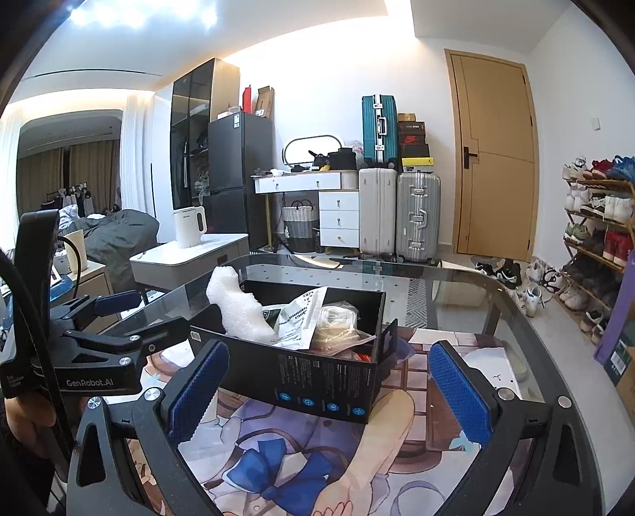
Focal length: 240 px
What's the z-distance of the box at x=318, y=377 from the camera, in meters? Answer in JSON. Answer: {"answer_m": 0.172}
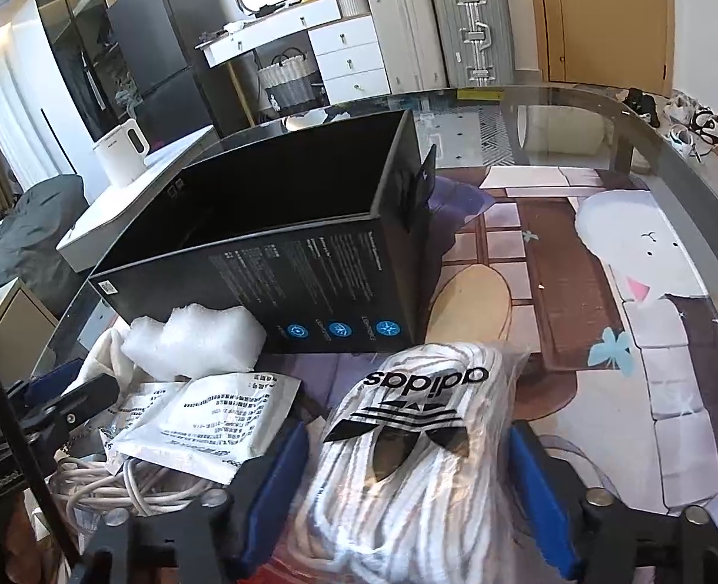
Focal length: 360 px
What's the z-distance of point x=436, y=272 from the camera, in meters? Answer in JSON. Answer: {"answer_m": 0.194}
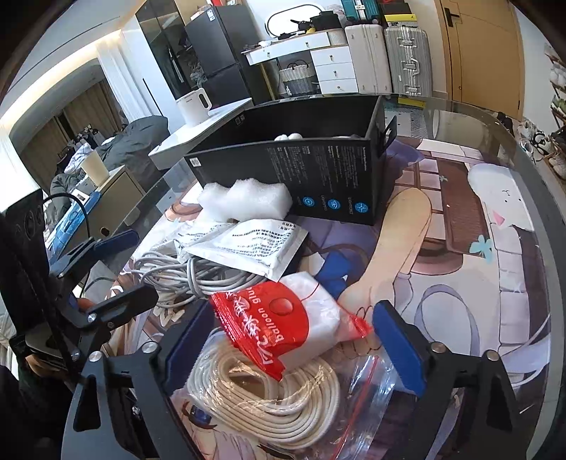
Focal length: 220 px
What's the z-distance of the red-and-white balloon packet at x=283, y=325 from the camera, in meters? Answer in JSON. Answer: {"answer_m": 0.096}
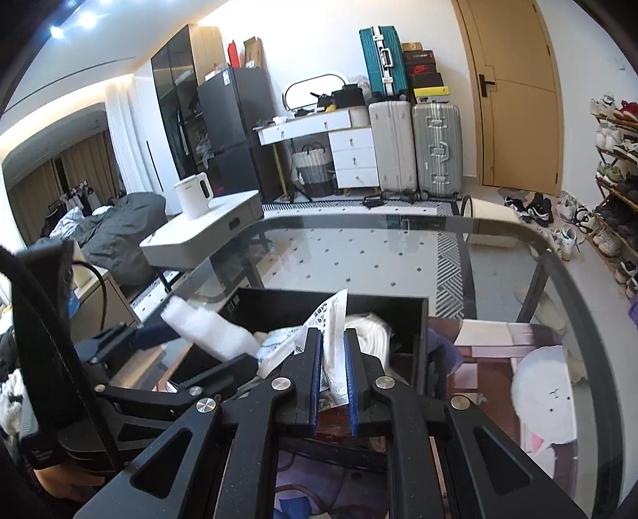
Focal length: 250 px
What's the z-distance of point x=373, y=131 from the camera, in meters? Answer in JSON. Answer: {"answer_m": 1.534}
